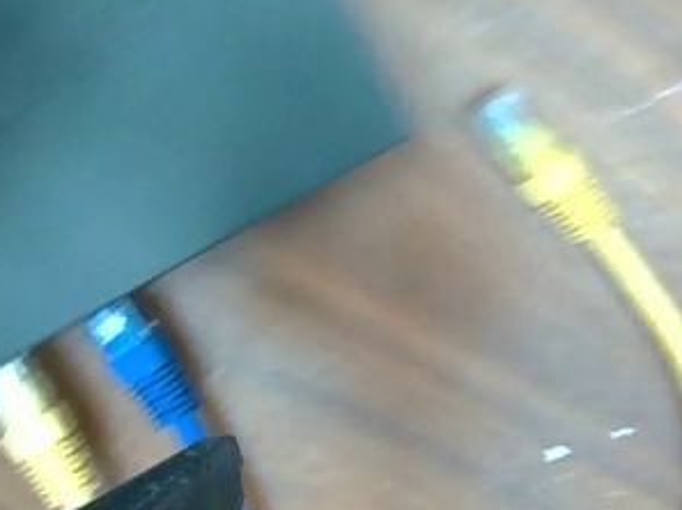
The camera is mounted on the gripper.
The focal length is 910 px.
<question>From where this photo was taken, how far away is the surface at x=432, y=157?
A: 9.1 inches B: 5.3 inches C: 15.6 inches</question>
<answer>A</answer>
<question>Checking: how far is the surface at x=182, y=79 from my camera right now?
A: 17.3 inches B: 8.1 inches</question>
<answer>B</answer>
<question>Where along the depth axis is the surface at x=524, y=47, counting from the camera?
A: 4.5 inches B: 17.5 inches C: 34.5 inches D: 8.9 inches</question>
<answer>D</answer>
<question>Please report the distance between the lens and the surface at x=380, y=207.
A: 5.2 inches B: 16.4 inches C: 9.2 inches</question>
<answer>C</answer>
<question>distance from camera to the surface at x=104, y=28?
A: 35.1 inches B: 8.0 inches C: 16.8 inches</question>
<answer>B</answer>
